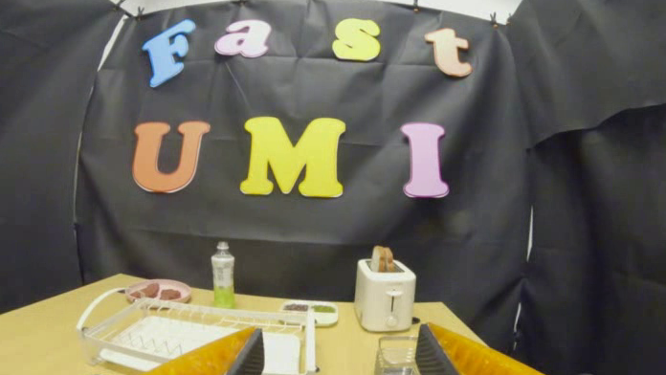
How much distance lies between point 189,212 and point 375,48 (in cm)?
98.7

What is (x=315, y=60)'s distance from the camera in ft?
3.54

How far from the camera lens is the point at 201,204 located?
1.01 metres

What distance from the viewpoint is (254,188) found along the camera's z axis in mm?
1023

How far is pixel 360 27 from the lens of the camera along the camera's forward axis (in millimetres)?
1100

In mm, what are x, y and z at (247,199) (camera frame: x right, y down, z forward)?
(-290, 43, 1018)

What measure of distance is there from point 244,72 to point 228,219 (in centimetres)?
63.1

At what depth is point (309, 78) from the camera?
3.516 ft

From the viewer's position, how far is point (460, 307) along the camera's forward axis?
95.4 centimetres

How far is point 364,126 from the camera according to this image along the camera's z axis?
105.2 centimetres

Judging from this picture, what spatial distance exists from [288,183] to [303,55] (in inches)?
22.32

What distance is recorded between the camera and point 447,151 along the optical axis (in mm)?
1017

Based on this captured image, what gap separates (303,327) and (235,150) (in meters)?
0.70

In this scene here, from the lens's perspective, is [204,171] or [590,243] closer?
[590,243]

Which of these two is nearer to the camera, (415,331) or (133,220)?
(415,331)

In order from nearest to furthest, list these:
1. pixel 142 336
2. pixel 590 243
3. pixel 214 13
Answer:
pixel 142 336, pixel 590 243, pixel 214 13

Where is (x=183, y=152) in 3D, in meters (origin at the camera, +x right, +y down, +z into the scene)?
(-0.543, -0.154, 1.023)
